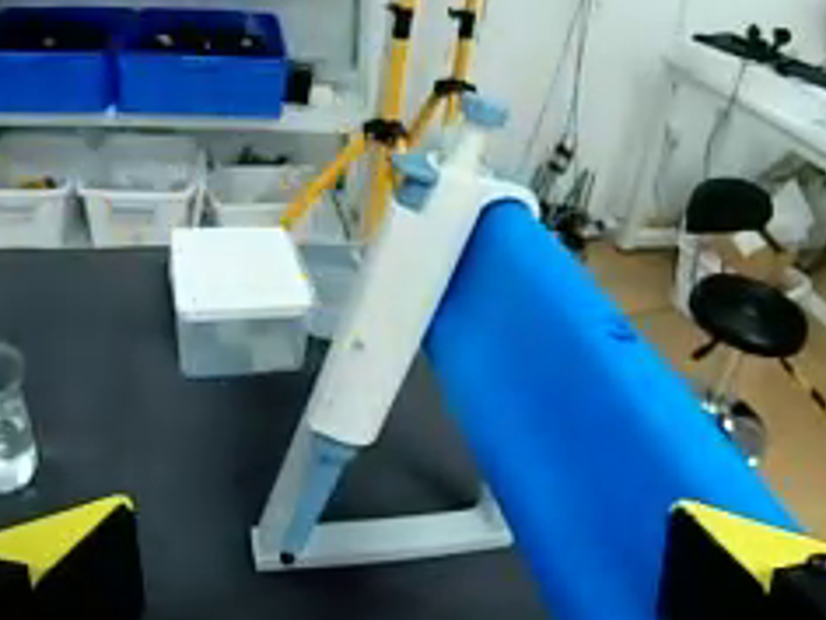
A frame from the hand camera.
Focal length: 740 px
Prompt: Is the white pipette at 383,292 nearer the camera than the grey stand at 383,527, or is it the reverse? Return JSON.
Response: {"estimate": "white pipette"}

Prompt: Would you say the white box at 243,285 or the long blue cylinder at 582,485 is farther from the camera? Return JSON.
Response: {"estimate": "white box"}

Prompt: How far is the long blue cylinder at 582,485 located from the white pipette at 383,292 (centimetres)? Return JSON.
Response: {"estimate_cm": 11.0}

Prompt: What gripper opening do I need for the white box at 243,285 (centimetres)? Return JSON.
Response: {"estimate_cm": 10.6}

